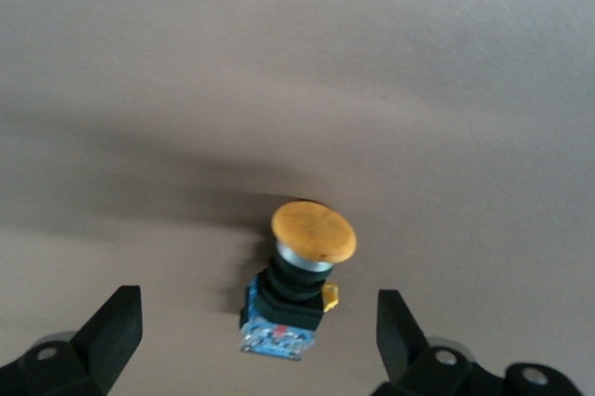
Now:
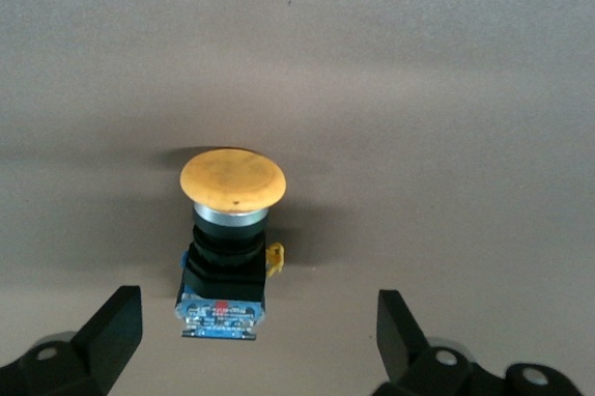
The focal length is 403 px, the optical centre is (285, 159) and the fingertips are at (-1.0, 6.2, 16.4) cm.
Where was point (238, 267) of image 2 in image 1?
[303, 302]
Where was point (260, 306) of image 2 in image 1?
[311, 334]
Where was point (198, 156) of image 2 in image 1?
[286, 206]
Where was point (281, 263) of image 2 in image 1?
[336, 301]
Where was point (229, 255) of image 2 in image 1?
[299, 292]
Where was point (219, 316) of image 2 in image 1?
[276, 338]
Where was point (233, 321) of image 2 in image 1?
[286, 343]
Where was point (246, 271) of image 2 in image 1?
[307, 304]
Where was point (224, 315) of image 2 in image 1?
[281, 338]
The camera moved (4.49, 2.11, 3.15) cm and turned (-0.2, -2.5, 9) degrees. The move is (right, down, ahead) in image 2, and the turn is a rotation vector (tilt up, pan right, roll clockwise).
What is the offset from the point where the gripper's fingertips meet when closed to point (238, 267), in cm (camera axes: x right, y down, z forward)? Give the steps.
Match in image 1: (303, 302)
Lens distortion: small
With the camera's turn undone = (303, 302) rotated by (0.2, 2.5, -9) degrees = (343, 295)
Shift in x = 343 − 238 = 105 px
Pixels from centre = 343 − 285 = 58 px
Depth = (focal length × move right − pixels from centre × move ahead) / shift = (403 × 4.49 − 58 × 3.15) / 105 = (1809.47 − 182.7) / 105 = 1626.77 / 105 = 15.5 cm
Right of the camera = (x − centre x) × depth / focal length = (238 − 285) × 15.5 / 403 = -1.8 cm
Down from the camera = (y − centre y) × depth / focal length = (267 − 159) × 15.5 / 403 = 4.2 cm
From the fingertips = (right, down, depth) − fingertips = (-1.8, 4.2, 15.5) − (-1.0, 6.2, 16.4) = (-0.8, -2.0, -0.9) cm
Between the fingers? no
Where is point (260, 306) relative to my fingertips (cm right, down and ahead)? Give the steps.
Match in image 1: (311, 334)
Lens distortion: small
With the camera's turn undone = (311, 334) rotated by (0.2, 2.5, -9) degrees = (356, 326)
Shift in x = 356 − 260 = 96 px
Pixels from centre = 356 − 285 = 71 px
Depth = (focal length × move right − pixels from centre × move ahead) / shift = (403 × 4.49 − 71 × 3.15) / 96 = (1809.47 − 223.65) / 96 = 1585.82 / 96 = 16.5 cm
Right of the camera = (x − centre x) × depth / focal length = (260 − 285) × 16.5 / 403 = -1.0 cm
Down from the camera = (y − centre y) × depth / focal length = (306 − 159) × 16.5 / 403 = 6.0 cm
From the fingertips = (right, down, depth) − fingertips = (-1.0, 6.0, 16.5) − (-1.0, 6.2, 16.4) = (0.0, -0.2, 0.1) cm
Between the fingers? yes
